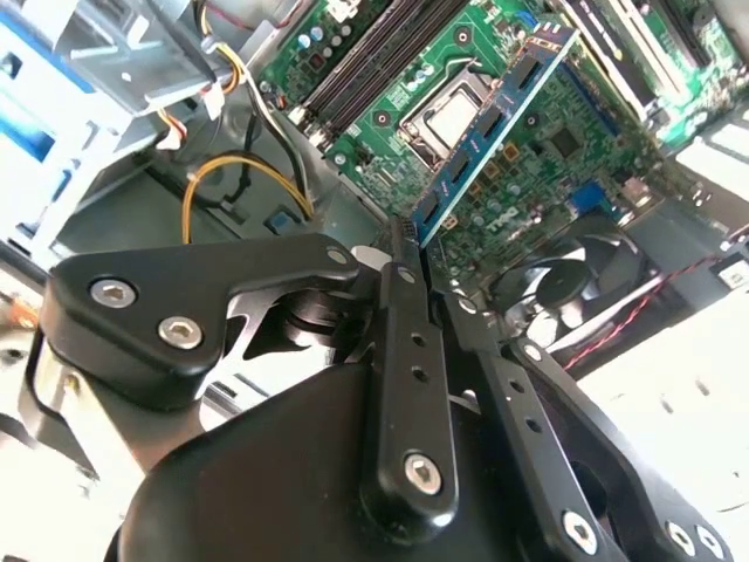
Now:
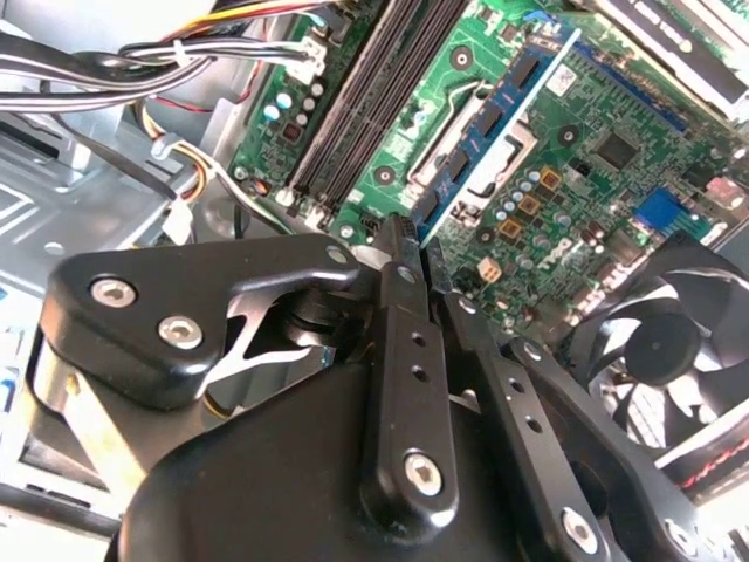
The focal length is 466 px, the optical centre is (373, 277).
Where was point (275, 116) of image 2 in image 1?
[306, 45]
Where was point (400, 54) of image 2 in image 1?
[416, 20]
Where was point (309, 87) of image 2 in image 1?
[340, 27]
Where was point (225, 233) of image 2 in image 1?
[237, 140]
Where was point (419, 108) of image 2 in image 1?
[421, 68]
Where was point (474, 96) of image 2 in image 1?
[466, 69]
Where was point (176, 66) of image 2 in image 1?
out of view
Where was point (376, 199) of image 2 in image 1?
[370, 137]
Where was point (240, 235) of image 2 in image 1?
[249, 144]
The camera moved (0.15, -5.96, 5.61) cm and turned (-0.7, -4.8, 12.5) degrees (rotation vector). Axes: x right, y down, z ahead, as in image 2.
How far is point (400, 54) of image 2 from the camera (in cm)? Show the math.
In image 1: (416, 20)
Lens distortion: small
Without the rotation = (416, 20) rotated by (0.7, 4.8, -12.5) degrees = (398, 3)
Parallax in y = 3 - 54 = -51 px
Pixels from centre = 3 - 277 = -274 px
Depth = (focal length * move down - pixels from centre * move ahead) / parallax = (466 * (-5.96) - (-274) * 5.61) / (-51) = (-2777.36 - (-1537.14)) / (-51) = -1240.22 / (-51) = 24.3 cm
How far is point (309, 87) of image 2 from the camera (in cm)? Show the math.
In image 1: (340, 27)
Lens distortion: small
Without the rotation = (340, 27) rotated by (0.7, 4.8, -12.5) degrees = (325, 30)
Parallax in y = 30 - 87 = -57 px
Pixels from centre = 30 - 277 = -247 px
Depth = (focal length * move down - pixels from centre * move ahead) / parallax = (466 * (-5.96) - (-247) * 5.61) / (-57) = (-2777.36 - (-1385.67)) / (-57) = -1391.69 / (-57) = 24.4 cm
